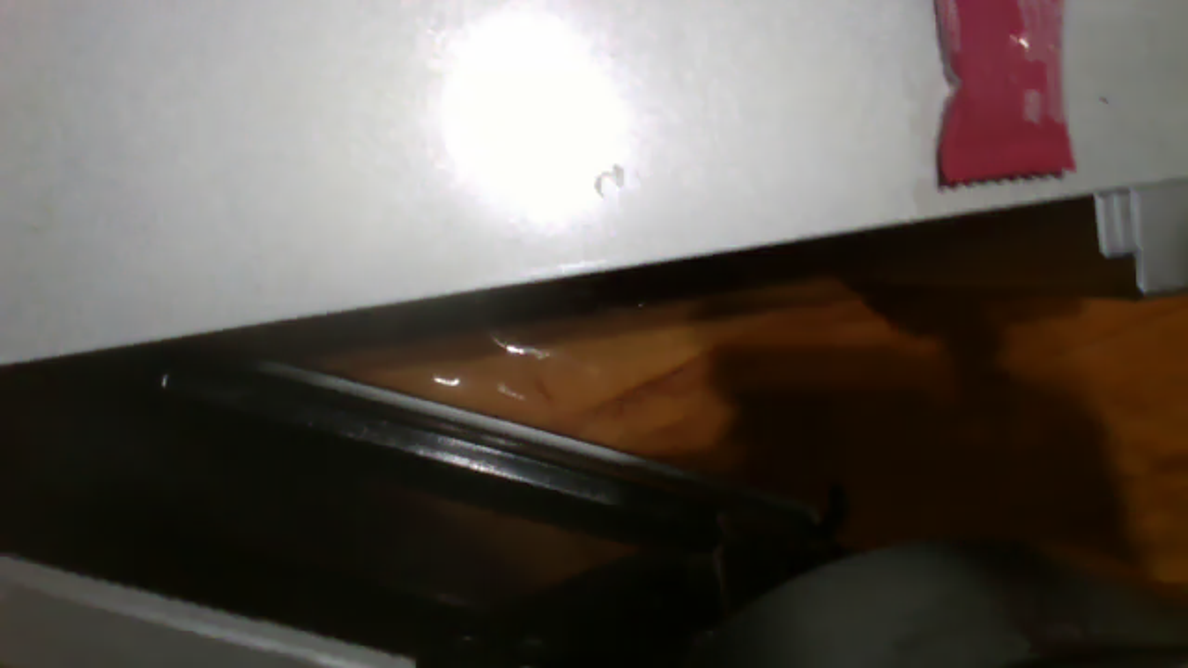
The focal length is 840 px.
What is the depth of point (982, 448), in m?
0.455
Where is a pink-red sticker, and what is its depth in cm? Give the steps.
Position in the image: (1005, 91)
Edge pixels: (951, 94), (1062, 92)
Size in the image = √((1062 − 951)² + (94 − 92)²) = 111 px
Physical size ≈ 2.1 cm
Distance = focal length × physical size ÷ size in the image = 840 × 2.1 ÷ 111 = 15.9 cm
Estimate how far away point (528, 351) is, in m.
0.455
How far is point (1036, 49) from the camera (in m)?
0.165
